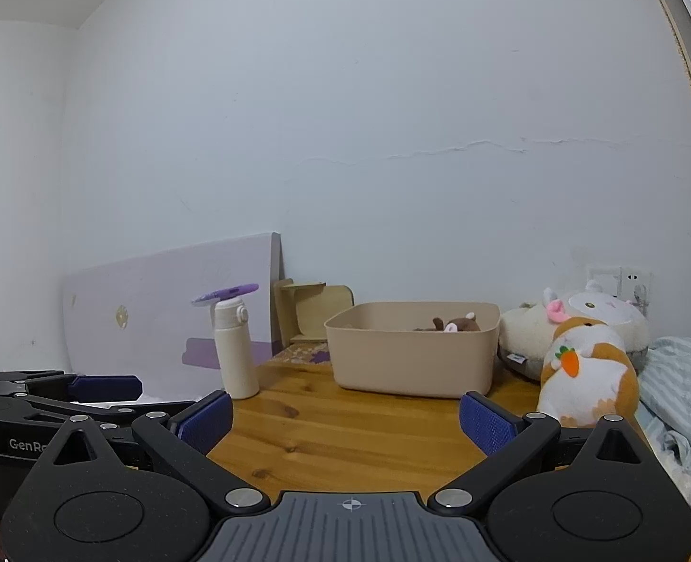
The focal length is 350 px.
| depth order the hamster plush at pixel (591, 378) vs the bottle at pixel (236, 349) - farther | the bottle |
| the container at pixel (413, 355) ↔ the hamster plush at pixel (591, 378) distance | 27.1 cm |
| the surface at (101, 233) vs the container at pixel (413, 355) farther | the surface at (101, 233) |
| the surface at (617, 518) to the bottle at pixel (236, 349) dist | 61.3 cm |
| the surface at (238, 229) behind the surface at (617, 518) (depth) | 100.6 cm |
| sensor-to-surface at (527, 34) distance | 62.7 cm |
